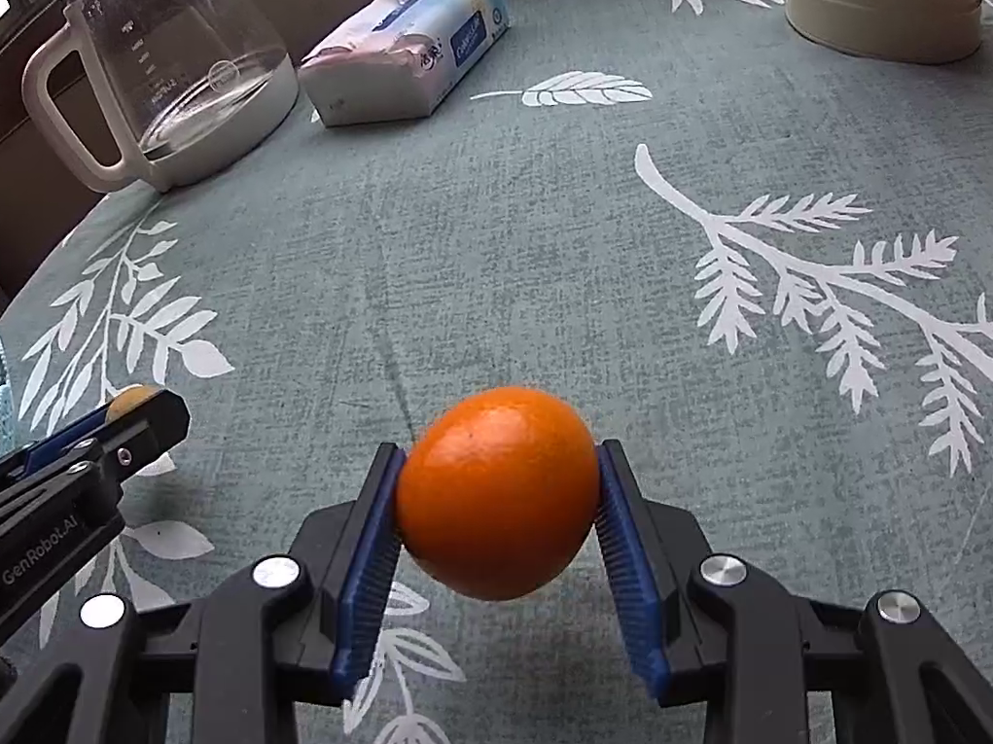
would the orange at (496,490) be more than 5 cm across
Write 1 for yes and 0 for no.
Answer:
0
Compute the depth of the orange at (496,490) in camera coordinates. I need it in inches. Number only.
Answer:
3.8
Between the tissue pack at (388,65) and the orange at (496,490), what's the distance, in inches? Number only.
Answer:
11.3
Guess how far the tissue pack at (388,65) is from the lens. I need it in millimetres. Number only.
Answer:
320
